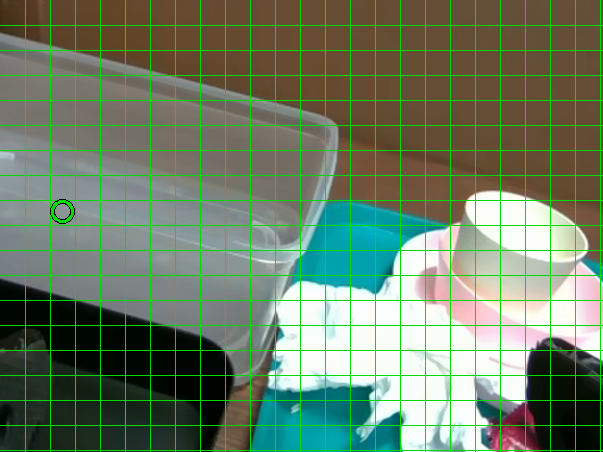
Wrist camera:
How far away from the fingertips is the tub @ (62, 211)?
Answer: 21 centimetres.
